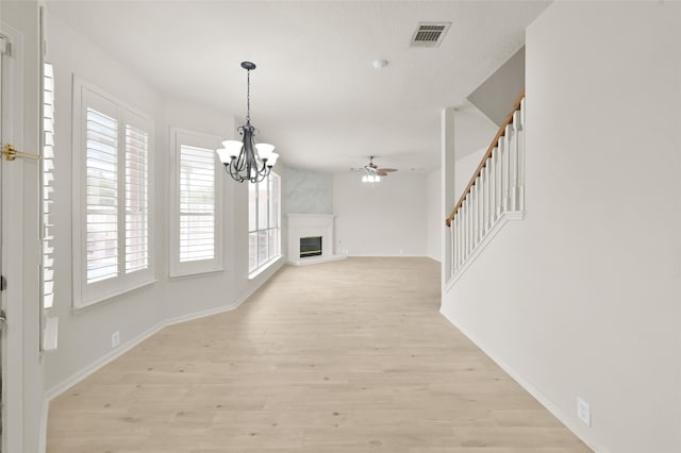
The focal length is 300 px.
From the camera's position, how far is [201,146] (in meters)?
3.93

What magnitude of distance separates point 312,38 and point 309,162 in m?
5.64

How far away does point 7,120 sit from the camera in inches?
51.9

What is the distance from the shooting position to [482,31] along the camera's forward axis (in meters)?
2.41

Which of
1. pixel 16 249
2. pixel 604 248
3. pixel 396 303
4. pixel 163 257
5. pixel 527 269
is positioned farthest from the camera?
pixel 396 303

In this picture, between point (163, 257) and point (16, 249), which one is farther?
point (163, 257)

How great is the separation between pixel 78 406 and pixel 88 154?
1985 millimetres

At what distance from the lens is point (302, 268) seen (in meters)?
8.30

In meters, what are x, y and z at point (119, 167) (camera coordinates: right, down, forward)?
(-2.14, -0.57, 2.91)

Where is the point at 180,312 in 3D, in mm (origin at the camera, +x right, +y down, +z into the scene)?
(-2042, 1092, 3826)

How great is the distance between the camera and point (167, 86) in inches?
133

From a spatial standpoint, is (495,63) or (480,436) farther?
(495,63)

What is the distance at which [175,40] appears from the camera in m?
2.54

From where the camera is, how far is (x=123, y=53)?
2.75 metres

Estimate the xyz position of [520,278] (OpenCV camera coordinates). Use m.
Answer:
(1.46, 0.42, 2.43)

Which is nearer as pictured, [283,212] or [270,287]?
[270,287]

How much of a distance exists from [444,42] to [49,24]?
10.1 ft

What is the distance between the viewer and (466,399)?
7.29 ft

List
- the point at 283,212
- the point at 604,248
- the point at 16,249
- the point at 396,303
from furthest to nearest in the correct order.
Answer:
1. the point at 283,212
2. the point at 396,303
3. the point at 604,248
4. the point at 16,249

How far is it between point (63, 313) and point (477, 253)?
3770mm

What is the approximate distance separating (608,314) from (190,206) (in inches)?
162

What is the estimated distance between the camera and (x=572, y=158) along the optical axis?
190cm

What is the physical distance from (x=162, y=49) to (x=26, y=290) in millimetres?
2266
